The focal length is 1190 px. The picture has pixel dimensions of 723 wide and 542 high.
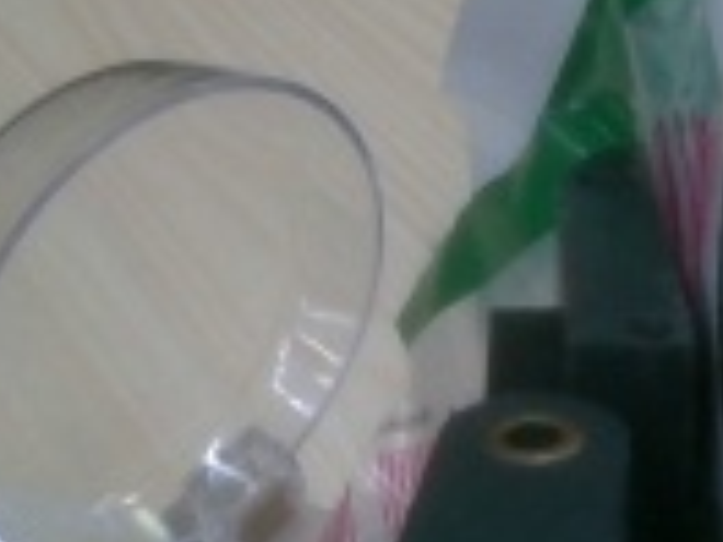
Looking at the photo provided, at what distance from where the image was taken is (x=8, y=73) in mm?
428

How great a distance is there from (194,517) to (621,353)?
0.139 m

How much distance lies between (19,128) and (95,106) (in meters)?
0.011

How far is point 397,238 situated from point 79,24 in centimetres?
15.2

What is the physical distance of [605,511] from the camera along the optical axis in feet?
0.209

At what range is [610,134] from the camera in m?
0.114

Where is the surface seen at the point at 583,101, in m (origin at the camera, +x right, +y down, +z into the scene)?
(0.023, -0.017, 0.119)

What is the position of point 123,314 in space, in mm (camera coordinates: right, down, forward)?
(-68, 12, 364)

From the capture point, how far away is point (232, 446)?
0.212m

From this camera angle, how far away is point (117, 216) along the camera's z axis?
388mm

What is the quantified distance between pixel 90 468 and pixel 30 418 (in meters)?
0.024

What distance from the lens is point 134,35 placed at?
1.440 ft

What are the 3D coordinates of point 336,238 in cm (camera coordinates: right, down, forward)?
(-0.3, -0.6, 20.3)

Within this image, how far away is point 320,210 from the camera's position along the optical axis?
0.200 metres

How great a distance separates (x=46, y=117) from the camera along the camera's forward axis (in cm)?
16.5

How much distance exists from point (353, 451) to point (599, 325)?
10.18 inches

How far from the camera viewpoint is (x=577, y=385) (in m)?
0.080
